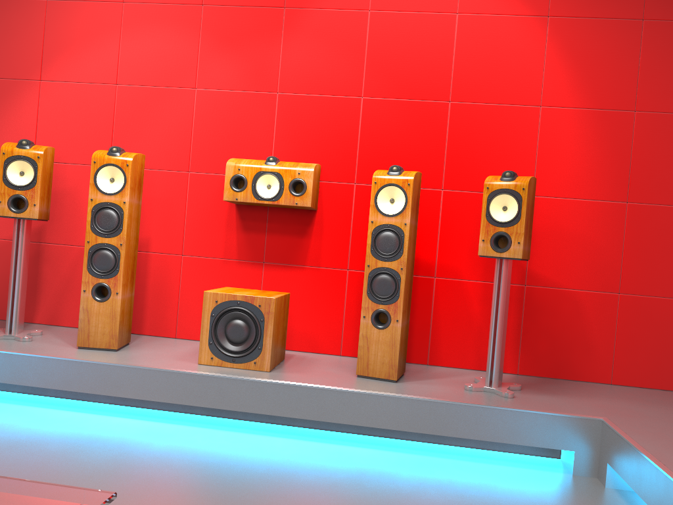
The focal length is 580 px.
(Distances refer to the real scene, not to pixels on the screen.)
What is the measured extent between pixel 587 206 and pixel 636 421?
123 cm

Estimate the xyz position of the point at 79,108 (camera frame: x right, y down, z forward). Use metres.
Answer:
(-1.58, -0.88, 3.57)

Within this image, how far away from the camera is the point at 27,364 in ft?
9.05

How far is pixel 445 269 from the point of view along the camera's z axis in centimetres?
330

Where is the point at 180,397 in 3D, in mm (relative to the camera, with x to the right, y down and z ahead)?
(-714, 663, 2667)

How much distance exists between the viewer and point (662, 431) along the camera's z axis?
2325 millimetres

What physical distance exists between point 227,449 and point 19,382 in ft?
3.68

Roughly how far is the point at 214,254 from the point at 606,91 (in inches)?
94.3

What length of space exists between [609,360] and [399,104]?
1.84 m

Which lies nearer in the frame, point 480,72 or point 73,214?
point 480,72

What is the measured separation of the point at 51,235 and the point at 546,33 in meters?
3.15

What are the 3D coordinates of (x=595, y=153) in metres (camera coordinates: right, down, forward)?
(1.43, -0.54, 3.21)

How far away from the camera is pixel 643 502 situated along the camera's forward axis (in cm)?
223

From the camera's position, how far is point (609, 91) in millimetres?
3197

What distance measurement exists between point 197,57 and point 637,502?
3.16 meters

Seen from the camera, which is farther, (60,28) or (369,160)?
(60,28)

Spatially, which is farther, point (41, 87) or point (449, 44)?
point (41, 87)

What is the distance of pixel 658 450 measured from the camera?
81.8 inches

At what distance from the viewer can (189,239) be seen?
3486 millimetres

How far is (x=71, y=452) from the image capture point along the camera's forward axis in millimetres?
2251

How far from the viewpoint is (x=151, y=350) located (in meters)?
3.08
